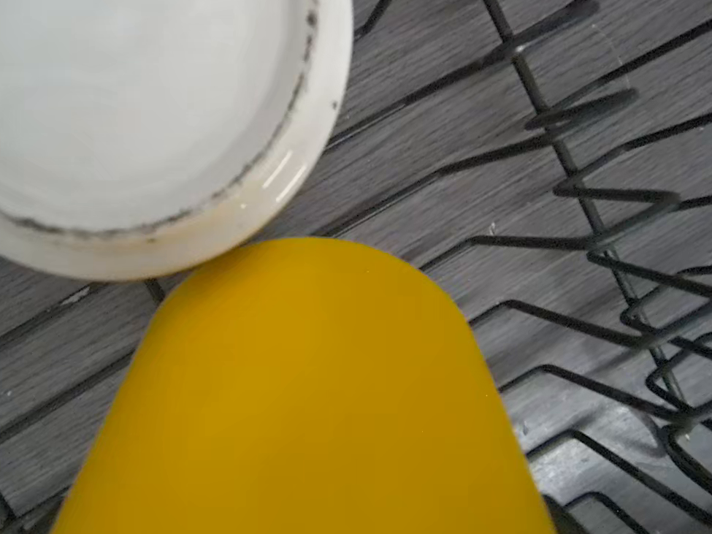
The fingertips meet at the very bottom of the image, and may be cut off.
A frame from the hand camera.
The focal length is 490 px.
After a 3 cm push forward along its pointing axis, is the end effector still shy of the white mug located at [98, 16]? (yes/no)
no
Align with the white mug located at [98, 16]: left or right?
left
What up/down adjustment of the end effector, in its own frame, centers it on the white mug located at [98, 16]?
up: 8.5 cm
